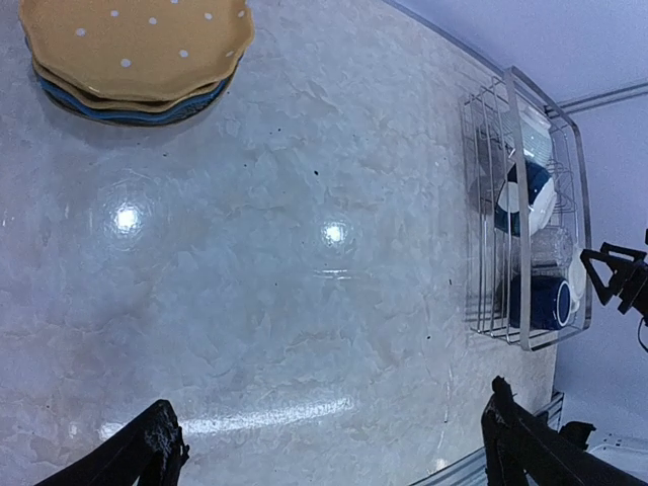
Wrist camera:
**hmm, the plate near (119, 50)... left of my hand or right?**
left

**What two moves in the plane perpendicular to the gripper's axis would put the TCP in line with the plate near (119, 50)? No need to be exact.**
6 in to the left, 5 in up

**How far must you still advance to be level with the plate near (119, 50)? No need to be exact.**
7 in

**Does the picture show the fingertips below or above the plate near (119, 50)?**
below

